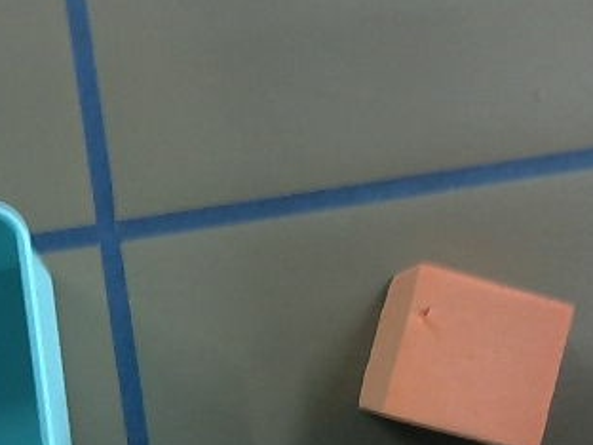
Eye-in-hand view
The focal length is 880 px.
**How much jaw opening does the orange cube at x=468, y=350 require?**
7.5 cm

